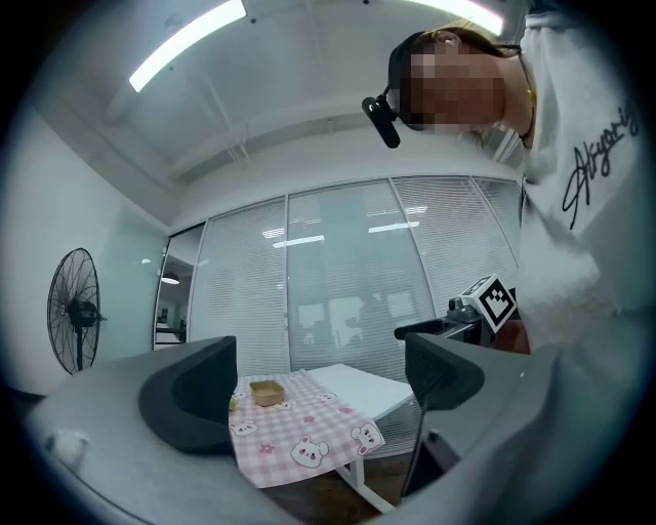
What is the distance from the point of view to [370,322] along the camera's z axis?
1022 millimetres

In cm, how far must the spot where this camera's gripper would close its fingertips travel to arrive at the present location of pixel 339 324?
101.8

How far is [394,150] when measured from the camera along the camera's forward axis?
160.5cm

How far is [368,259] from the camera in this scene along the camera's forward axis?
1184 mm

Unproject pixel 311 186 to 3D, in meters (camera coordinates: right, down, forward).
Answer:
(-0.182, -0.802, 1.520)

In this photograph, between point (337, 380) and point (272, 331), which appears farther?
point (272, 331)

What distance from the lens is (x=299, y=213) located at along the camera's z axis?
1439mm

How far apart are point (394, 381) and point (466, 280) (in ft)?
3.402

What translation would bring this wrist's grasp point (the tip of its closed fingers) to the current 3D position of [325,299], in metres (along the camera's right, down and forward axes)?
(-0.030, 0.225, 1.012)

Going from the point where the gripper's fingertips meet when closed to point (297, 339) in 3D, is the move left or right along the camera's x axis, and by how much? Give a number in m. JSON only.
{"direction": "left", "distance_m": 0.231}

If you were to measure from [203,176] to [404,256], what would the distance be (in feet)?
10.757

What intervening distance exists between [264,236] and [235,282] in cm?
51.5

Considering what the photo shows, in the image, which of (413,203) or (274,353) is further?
(413,203)

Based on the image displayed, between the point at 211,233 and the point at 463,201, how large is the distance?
284.6cm

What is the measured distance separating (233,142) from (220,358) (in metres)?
2.603

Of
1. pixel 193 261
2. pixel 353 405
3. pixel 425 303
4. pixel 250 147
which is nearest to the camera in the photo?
pixel 353 405

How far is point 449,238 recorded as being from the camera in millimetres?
1156

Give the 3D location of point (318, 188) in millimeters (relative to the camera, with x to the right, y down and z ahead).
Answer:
(-105, -768, 1504)

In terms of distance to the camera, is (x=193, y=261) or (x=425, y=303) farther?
(x=193, y=261)

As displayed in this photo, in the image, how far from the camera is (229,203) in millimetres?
1657

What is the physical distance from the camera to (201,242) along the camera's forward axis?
151.5 cm

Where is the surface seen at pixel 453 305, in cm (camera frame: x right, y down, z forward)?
(21.8, 7.5, 22.2)

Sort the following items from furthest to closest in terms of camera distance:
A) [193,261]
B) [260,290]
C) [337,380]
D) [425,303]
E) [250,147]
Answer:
1. [250,147]
2. [193,261]
3. [260,290]
4. [425,303]
5. [337,380]

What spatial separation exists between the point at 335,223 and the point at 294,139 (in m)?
1.727

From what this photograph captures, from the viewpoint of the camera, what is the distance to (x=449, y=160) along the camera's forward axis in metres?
1.465

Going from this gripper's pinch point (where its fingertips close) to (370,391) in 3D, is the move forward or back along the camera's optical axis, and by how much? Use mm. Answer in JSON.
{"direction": "forward", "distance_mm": 393}

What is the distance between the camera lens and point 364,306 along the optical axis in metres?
1.068
